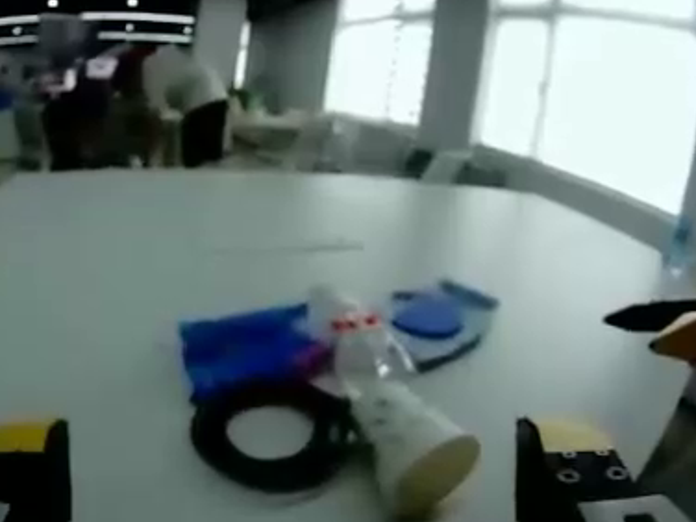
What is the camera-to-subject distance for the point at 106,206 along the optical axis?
663mm

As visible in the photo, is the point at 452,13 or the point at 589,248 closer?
the point at 589,248

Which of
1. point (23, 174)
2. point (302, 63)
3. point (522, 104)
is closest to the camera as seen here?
point (23, 174)

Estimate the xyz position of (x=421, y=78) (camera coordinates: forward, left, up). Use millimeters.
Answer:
(3376, -728, 1688)

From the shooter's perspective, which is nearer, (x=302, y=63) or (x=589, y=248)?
(x=589, y=248)

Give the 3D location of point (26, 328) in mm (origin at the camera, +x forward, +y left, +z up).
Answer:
(295, 320, -71)

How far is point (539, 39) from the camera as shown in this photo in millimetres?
2294

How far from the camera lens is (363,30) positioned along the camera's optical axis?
12.971 feet

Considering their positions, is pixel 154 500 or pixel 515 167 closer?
pixel 154 500

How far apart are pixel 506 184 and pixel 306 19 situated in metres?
3.929

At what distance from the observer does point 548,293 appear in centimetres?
66.6

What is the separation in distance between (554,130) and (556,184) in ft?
1.227

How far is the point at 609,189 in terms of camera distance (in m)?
2.042

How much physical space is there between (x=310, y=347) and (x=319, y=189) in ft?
2.551

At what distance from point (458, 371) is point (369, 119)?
396.8 centimetres

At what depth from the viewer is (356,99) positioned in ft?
13.763

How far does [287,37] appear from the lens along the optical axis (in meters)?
5.301

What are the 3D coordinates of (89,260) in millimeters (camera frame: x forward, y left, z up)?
(454, 350, 1)

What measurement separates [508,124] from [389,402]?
2903 mm

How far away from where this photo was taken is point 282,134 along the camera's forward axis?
130.91 inches

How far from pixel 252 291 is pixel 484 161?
9.075ft

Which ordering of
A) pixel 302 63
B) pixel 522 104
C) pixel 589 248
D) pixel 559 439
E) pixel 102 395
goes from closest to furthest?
pixel 559 439, pixel 102 395, pixel 589 248, pixel 522 104, pixel 302 63

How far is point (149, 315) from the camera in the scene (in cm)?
37.9
